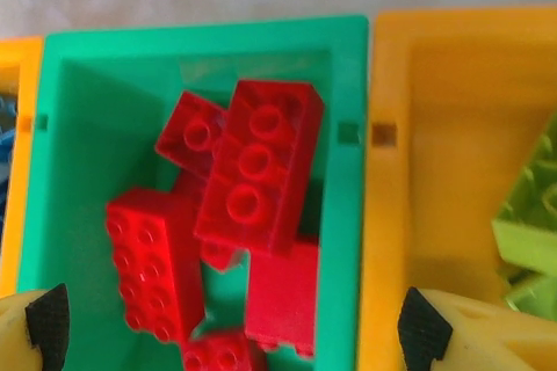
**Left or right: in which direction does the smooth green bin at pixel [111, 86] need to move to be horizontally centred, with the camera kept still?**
right

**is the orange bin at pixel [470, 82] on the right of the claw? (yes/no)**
yes

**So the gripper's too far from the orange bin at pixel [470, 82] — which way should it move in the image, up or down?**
up

